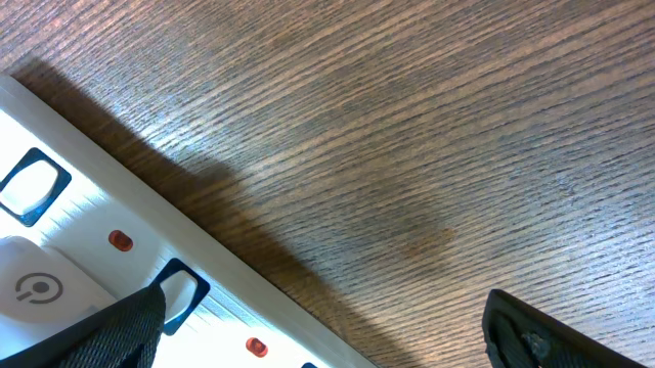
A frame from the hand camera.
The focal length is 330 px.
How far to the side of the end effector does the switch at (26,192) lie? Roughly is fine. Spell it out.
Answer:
left nine centimetres
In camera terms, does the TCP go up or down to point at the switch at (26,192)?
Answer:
up
